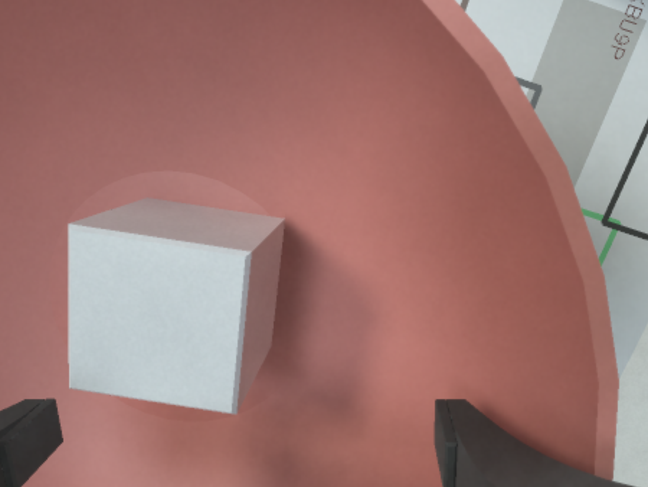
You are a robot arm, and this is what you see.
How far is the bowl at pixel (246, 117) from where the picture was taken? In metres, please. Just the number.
0.135

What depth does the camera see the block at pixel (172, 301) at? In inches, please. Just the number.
4.5

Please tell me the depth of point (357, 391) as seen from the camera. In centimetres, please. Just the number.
15.0

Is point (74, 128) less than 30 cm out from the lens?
yes

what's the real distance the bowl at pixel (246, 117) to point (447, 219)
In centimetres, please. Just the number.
5.8

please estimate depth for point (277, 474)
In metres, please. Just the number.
0.159

